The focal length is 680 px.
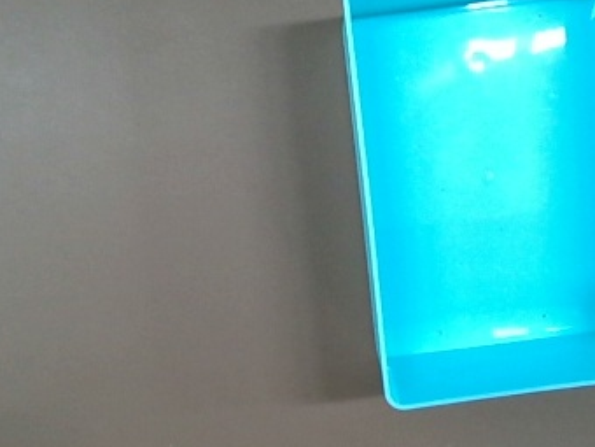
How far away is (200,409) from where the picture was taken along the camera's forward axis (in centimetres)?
61.0

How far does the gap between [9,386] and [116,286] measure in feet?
0.45

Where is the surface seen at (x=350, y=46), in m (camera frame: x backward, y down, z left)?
(-0.493, -0.125, -0.037)

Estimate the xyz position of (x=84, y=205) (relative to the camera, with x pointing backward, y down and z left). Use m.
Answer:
(-0.588, -0.015, 0.186)

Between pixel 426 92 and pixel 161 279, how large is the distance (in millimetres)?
281

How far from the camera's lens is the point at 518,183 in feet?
1.98

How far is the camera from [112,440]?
610 mm

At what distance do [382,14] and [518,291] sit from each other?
0.27 meters

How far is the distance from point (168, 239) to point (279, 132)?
13.4cm

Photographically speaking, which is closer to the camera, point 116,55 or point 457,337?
point 116,55

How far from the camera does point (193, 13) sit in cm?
57.6

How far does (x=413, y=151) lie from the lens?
1.954 feet

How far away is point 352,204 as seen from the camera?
0.60m

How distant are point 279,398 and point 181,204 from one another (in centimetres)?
19.7

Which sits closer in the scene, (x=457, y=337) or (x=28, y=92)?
(x=28, y=92)

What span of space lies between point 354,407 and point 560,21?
0.38 m

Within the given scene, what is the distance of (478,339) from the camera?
616 mm

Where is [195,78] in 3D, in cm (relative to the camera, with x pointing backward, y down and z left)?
(-58.2, -12.3, 8.8)

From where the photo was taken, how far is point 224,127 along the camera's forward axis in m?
0.59

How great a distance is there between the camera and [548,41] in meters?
0.59
